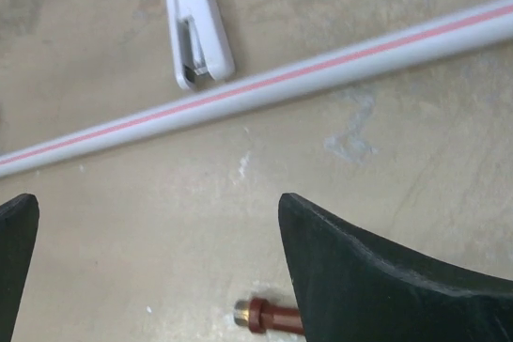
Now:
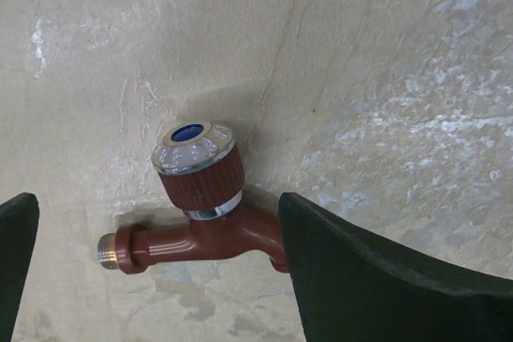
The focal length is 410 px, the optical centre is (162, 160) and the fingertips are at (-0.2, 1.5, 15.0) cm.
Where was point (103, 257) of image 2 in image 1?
[237, 315]
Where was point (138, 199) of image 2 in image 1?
[272, 283]
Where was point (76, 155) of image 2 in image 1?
[239, 240]
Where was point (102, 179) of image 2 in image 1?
[251, 262]
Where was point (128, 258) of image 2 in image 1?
[256, 320]
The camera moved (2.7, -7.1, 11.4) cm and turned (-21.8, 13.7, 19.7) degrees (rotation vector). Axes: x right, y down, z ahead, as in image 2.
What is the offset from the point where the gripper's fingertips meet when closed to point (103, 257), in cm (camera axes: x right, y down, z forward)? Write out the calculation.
In image 1: (237, 315)
Lens distortion: small
With the camera's turn undone = (237, 315) rotated by (21.8, -13.7, -19.7) degrees = (156, 138)
Parallax in y = 138 − 257 = -119 px
Pixels from centre = 138 − 160 = -22 px
Depth = (focal length × move down − pixels from centre × move ahead) / parallax = (410 × (-7.1) − (-22) × 11.4) / (-119) = (-2911 − (-250.8)) / (-119) = -2660.2 / (-119) = 22.4 cm
Right of the camera = (x − centre x) × depth / focal length = (103 − 162) × 22.4 / 410 = -3.2 cm
Down from the camera = (y − centre y) × depth / focal length = (257 − 160) × 22.4 / 410 = 5.3 cm
Offset = (right, down, depth) − fingertips = (-3.2, 5.3, 22.4) − (-0.2, 1.5, 15.0) = (-3.0, 3.8, 7.4) cm
Between the fingers? no
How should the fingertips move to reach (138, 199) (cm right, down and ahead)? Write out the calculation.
In image 1: (272, 283)
Lens distortion: small
With the camera's turn undone = (272, 283) rotated by (21.8, -13.7, -19.7) degrees = (177, 99)
Parallax in y = 99 − 199 = -100 px
Pixels from centre = 99 − 160 = -61 px
Depth = (focal length × move down − pixels from centre × move ahead) / parallax = (410 × (-7.1) − (-61) × 11.4) / (-100) = (-2911 − (-695.4)) / (-100) = -2215.6 / (-100) = 22.2 cm
Right of the camera = (x − centre x) × depth / focal length = (138 − 162) × 22.2 / 410 = -1.3 cm
Down from the camera = (y − centre y) × depth / focal length = (199 − 160) × 22.2 / 410 = 2.1 cm
Offset = (right, down, depth) − fingertips = (-1.3, 2.1, 22.2) − (-0.2, 1.5, 15.0) = (-1.1, 0.6, 7.2) cm
Between the fingers? no
